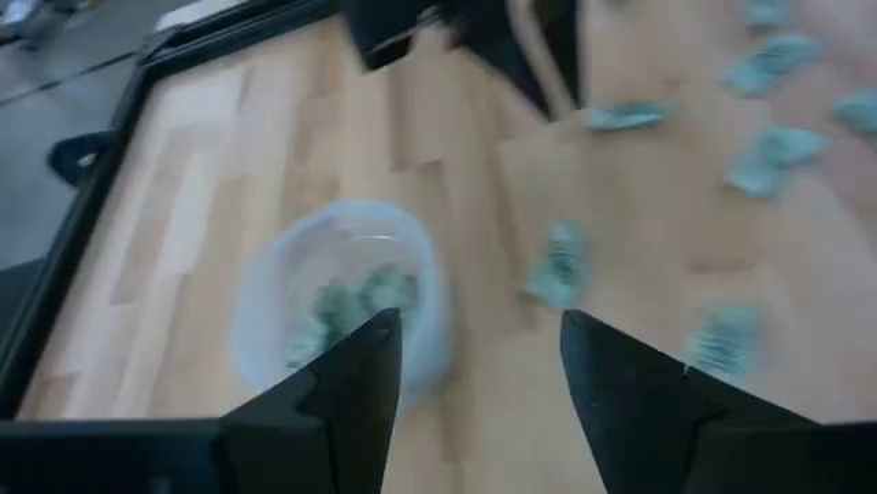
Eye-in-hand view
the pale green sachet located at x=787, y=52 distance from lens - 11.8 inches
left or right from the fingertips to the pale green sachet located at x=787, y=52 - right
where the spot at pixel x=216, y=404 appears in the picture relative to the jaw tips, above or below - below
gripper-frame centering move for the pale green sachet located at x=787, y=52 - right: 8.9 inches; up: 3.2 inches
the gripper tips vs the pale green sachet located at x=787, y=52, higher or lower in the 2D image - lower
